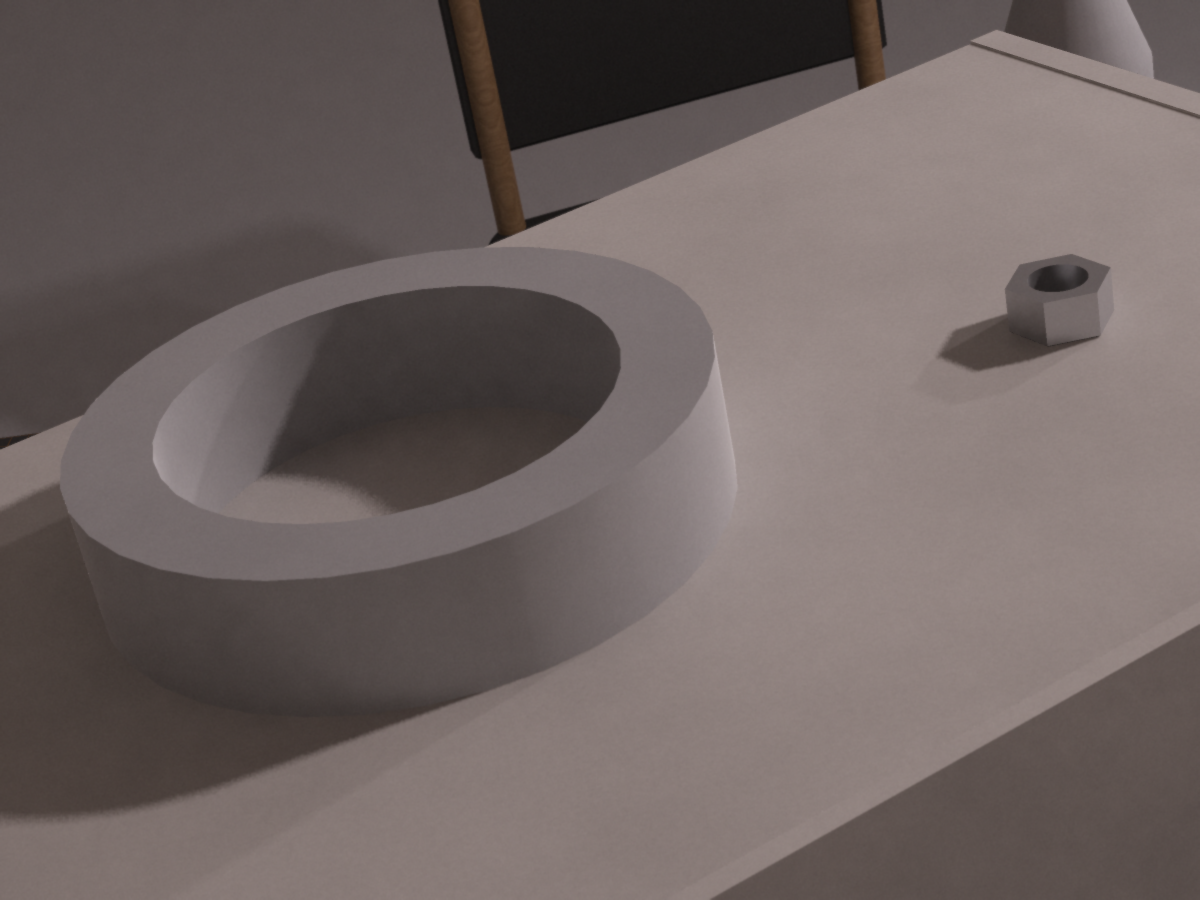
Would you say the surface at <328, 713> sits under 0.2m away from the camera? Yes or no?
no
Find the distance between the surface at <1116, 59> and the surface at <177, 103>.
roughly 3.48m
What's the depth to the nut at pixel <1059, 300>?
roughly 0.41m
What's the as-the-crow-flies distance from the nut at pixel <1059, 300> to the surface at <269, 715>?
roughly 0.15m
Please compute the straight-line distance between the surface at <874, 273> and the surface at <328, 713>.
roughly 0.15m
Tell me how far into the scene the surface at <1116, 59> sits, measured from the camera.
roughly 0.92m
